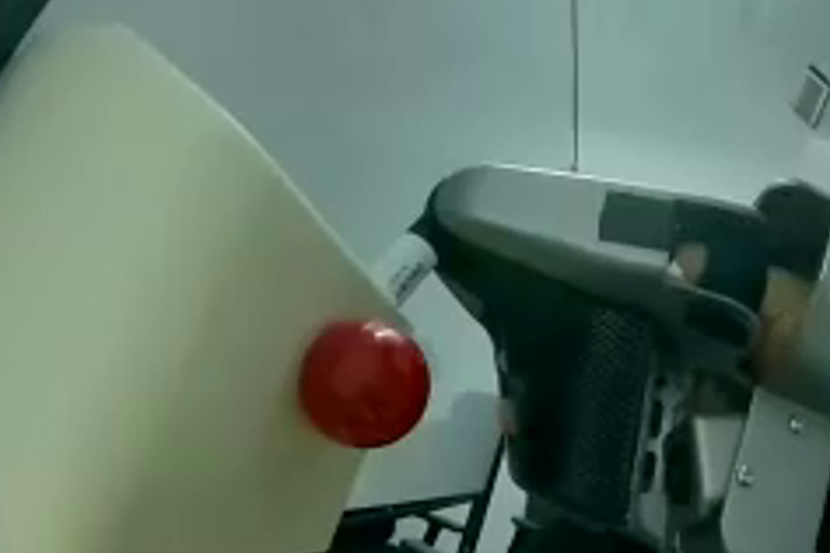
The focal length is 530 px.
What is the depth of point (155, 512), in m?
0.09
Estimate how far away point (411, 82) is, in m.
0.38
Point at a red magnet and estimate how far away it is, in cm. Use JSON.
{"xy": [362, 390], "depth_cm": 11.8}
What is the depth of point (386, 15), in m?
0.31
